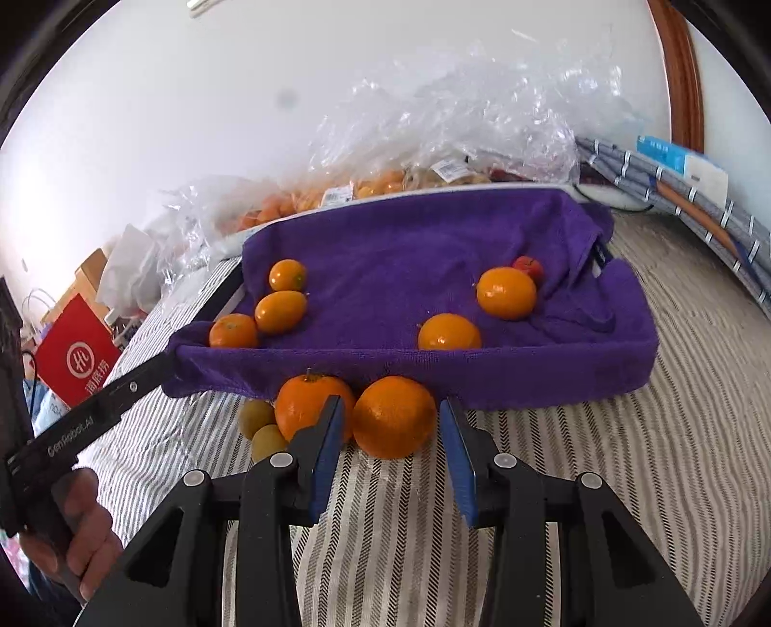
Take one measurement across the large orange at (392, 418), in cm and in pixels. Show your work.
Actual span ≈ 3.7 cm
Edge pixels: (392, 376), (392, 459)
Span in the image = 459 − 376 = 83 px
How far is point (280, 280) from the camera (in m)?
0.24
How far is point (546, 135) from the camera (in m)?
0.24
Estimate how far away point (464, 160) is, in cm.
32.0
